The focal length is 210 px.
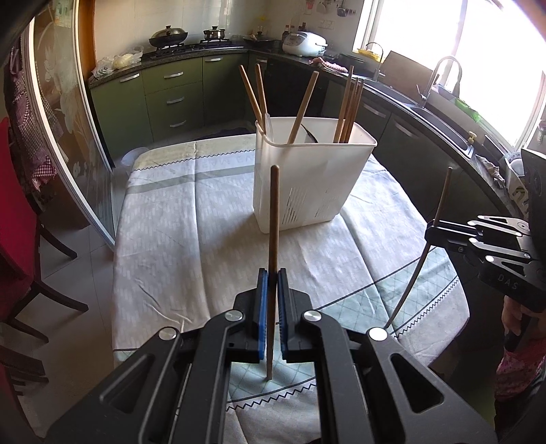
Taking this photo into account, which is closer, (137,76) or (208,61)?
(137,76)

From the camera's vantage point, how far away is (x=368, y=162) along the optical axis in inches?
18.76

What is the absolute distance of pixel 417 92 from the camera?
809mm

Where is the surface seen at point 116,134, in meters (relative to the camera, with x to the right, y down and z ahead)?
(-1.186, -0.683, 1.174)

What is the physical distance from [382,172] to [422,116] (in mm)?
864

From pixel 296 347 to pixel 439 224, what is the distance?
17.4 cm

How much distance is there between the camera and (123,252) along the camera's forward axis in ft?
0.86

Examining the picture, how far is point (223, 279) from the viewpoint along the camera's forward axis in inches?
10.39

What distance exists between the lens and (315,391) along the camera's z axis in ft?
0.61

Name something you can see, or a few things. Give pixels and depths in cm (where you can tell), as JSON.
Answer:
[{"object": "brown chopstick", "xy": [273, 239], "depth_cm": 12.9}, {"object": "red chair", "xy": [14, 218]}, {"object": "white utensil holder", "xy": [307, 184], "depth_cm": 24.5}, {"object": "tablecloth", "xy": [191, 239], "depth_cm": 29.2}]

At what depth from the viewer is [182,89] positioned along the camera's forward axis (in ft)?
4.14

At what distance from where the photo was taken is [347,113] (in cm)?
23.8

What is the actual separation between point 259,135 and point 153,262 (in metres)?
0.22

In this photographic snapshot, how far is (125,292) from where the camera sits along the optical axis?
228 mm

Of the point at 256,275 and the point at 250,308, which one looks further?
the point at 256,275

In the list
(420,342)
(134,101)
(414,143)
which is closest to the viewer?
(420,342)

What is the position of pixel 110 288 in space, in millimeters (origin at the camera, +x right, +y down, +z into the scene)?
(-851, 340, 832)

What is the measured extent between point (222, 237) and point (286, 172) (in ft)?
0.47
